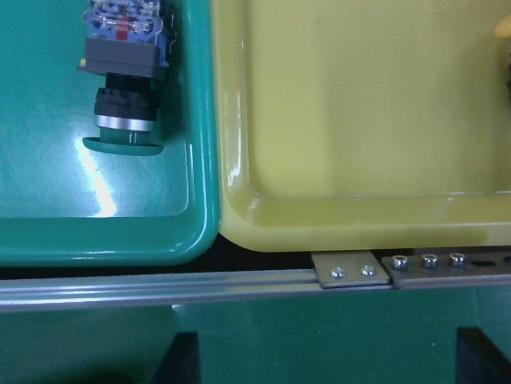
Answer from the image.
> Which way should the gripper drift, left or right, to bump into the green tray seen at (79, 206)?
left
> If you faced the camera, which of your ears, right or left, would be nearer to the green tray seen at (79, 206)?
right
